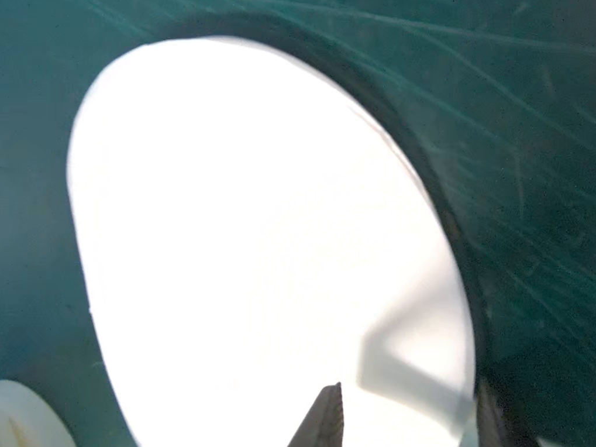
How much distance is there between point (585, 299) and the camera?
0.236 ft

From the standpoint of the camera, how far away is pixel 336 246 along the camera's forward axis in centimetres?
9.4

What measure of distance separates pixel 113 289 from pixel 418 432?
9.8cm

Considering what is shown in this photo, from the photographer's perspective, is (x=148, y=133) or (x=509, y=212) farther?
(x=148, y=133)

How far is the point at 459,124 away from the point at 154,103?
7.6 centimetres

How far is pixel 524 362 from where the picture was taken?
3.25 inches

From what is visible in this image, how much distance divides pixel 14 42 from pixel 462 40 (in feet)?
0.439

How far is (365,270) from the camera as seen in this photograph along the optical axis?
0.091 metres

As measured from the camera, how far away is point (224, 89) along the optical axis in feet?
0.317

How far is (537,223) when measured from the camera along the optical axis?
0.241 feet

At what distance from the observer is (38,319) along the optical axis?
0.577ft

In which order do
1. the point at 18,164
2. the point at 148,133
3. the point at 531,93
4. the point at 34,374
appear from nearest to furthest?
1. the point at 531,93
2. the point at 148,133
3. the point at 18,164
4. the point at 34,374

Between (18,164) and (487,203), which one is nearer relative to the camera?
(487,203)

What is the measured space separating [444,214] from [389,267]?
0.65 inches

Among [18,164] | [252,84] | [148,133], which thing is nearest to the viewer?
[252,84]

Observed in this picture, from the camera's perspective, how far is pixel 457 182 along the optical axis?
0.262ft

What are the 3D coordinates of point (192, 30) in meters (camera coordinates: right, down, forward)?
(-0.025, -0.045, 0.105)

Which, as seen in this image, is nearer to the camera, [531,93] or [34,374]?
[531,93]

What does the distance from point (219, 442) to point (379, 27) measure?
0.395ft

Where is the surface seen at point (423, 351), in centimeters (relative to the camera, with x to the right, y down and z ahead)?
(2.9, 2.8, 8.9)

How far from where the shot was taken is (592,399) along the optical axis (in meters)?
0.077

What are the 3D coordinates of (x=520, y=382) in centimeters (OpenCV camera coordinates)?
(5.2, 3.5, 8.5)

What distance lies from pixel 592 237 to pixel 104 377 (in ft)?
0.540
